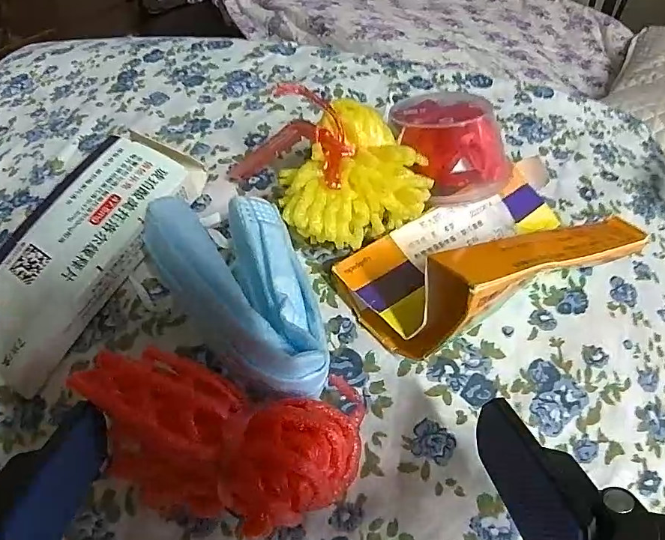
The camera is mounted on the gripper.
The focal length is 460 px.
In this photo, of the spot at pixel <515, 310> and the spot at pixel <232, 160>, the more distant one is the spot at pixel <232, 160>.
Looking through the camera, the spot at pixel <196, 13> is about 1418 mm away.
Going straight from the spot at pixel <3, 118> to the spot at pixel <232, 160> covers 169 mm.
